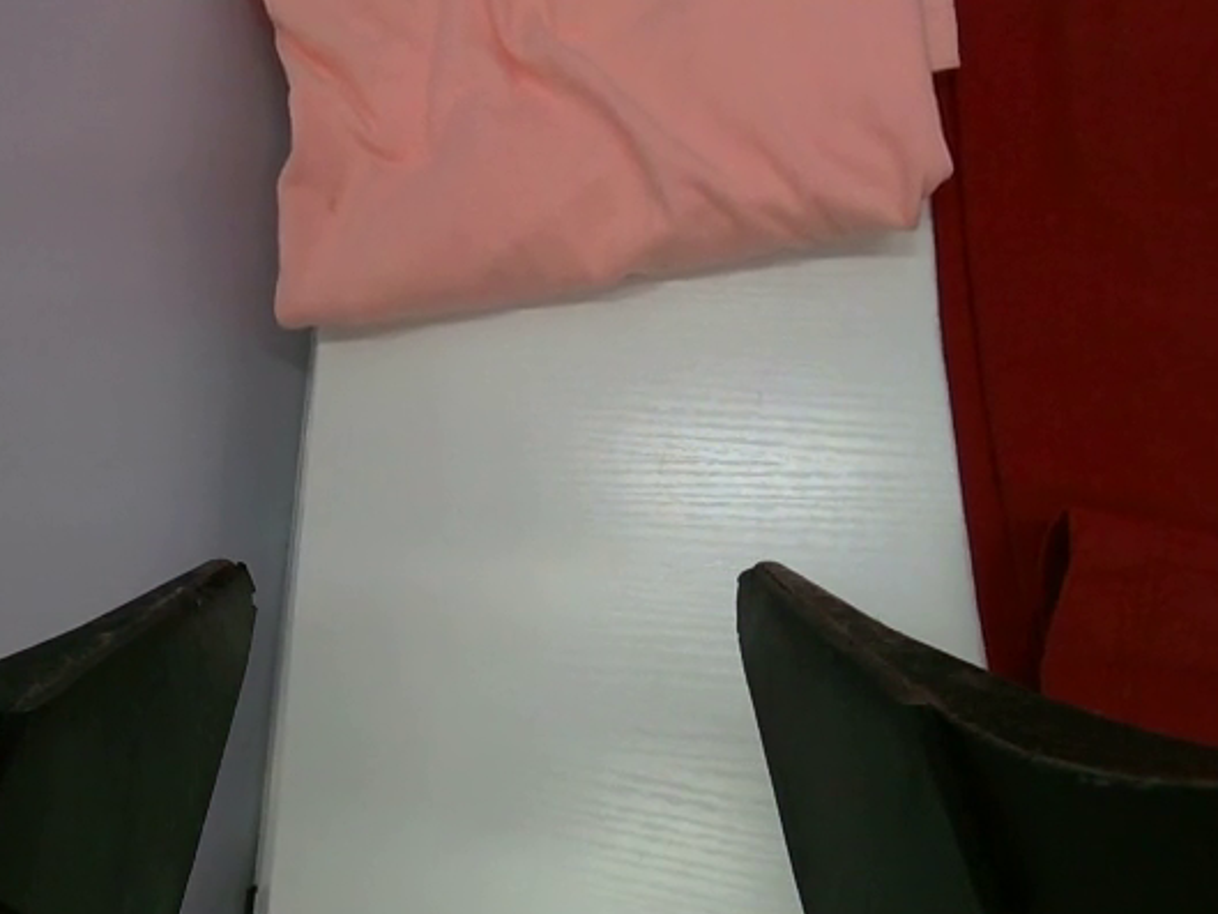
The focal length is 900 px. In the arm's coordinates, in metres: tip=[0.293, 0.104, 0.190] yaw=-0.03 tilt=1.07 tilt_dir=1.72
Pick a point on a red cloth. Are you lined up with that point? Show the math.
Red cloth: at (1097, 201)
Going straight down, the gripper lands at: (667, 596)
Error right in the picture ≈ 0.142 m
Error up in the picture ≈ 0.122 m
Picture right, in the arm's axes = (cos(yaw), sin(yaw)) = (cos(-0.03), sin(-0.03)) = (1.000, -0.030)
Picture up, in the arm's axes = (-sin(yaw), cos(yaw)) = (0.030, 1.000)
Move = error right * picture right + error up * picture up = 0.142 * (1.000, -0.030) + 0.122 * (0.030, 1.000) = (0.146, 0.118) m
New position = tip + move = (0.293, 0.104) + (0.146, 0.118) = (0.439, 0.222) m
Distance to move = sqrt(0.146^2 + 0.118^2) = 0.188 m
Lined up (within 0.02 m)? 0.188 >= 0.02, so no
